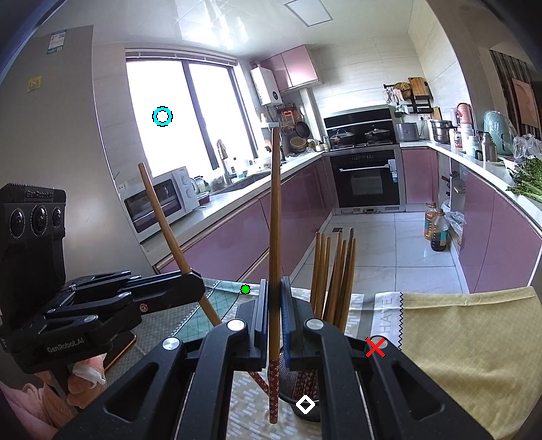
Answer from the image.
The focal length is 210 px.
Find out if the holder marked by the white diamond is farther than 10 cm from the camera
yep
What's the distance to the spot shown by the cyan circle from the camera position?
Looks like 131.0 cm.
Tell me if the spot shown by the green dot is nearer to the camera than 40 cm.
nope
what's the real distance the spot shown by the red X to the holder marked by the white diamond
About 13.5 cm apart.
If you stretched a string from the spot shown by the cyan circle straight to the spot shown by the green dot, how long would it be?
roughly 159.0 cm
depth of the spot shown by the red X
6.2 cm.
